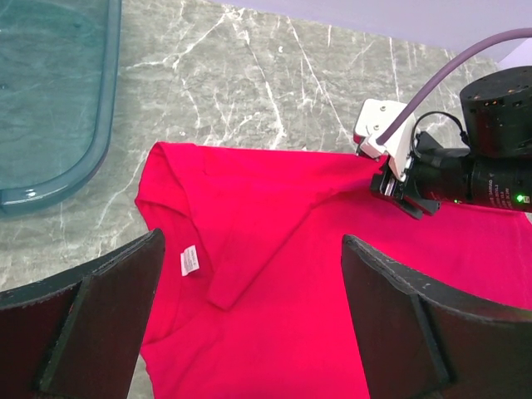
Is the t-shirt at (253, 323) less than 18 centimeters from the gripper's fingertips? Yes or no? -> No.
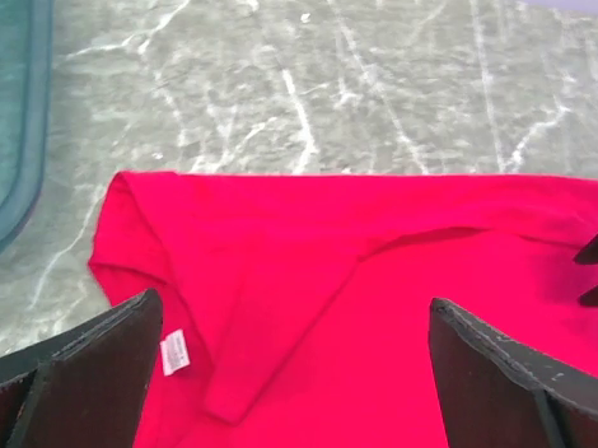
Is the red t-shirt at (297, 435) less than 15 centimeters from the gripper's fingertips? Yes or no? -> No.
